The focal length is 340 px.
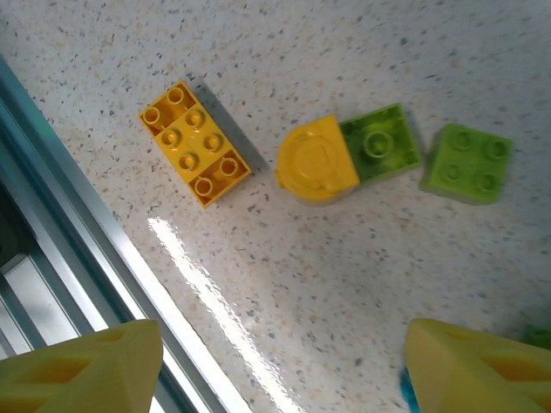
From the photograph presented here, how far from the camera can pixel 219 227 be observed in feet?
0.632

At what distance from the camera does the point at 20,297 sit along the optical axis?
205 millimetres

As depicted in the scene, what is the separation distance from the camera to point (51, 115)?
0.692ft

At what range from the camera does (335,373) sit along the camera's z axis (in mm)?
179

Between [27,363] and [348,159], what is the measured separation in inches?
4.67

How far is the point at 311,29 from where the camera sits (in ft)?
0.637

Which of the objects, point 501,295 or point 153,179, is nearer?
point 501,295

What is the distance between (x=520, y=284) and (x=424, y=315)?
5.1 cm

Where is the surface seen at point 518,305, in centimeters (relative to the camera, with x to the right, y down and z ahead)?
(12.4, 5.0, 17.1)

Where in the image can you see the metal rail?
[93, 257]

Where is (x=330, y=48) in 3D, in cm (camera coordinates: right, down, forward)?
(3.1, -8.9, 19.2)

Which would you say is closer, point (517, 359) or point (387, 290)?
point (517, 359)

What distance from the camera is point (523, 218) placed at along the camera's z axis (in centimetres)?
17.3

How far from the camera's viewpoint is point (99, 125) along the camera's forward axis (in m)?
0.206

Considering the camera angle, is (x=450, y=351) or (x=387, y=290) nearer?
(x=450, y=351)

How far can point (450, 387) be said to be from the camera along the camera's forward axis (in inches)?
2.77

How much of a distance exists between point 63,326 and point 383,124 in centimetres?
21.4

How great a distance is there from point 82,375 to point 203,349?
137 millimetres
